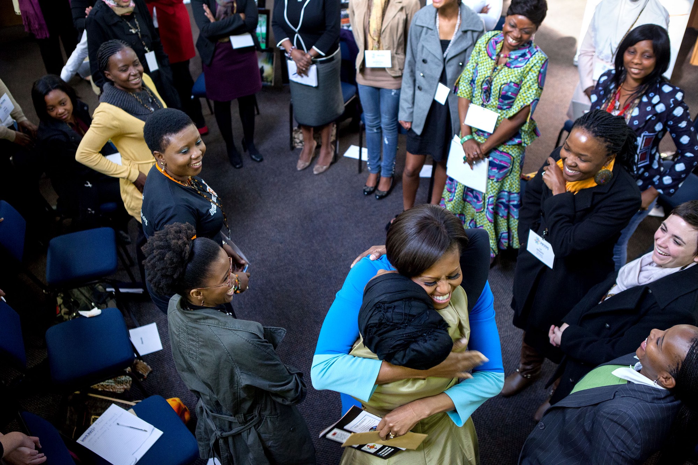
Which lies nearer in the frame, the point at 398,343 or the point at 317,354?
the point at 398,343

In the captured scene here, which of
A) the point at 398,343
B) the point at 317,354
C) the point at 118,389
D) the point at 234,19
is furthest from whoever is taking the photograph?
the point at 234,19

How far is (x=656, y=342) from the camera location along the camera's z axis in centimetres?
140

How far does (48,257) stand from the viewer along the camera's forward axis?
270 cm

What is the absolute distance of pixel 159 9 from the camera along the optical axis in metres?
4.25

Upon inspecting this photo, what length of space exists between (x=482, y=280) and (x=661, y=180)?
1832 millimetres

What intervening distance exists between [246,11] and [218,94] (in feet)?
2.51

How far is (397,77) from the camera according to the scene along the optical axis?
341 cm

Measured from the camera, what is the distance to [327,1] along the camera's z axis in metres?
3.54

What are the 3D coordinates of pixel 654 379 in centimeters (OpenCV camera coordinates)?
(96, 46, 138)

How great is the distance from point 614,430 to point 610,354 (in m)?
0.52

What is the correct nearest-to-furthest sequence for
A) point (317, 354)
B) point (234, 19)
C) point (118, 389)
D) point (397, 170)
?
point (317, 354) → point (118, 389) → point (234, 19) → point (397, 170)

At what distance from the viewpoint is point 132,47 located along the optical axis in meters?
3.37

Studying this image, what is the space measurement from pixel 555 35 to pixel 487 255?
6675 mm

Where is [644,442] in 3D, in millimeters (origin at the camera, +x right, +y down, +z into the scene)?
(859, 610, 1274)

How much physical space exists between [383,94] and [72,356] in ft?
9.03

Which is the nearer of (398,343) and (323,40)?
(398,343)

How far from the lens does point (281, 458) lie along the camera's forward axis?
1.79 m

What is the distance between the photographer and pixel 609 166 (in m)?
1.92

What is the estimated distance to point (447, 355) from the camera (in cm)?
110

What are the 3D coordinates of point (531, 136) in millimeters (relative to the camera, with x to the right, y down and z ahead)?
(1205, -635, 2891)

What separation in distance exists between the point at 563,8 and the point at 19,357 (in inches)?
346
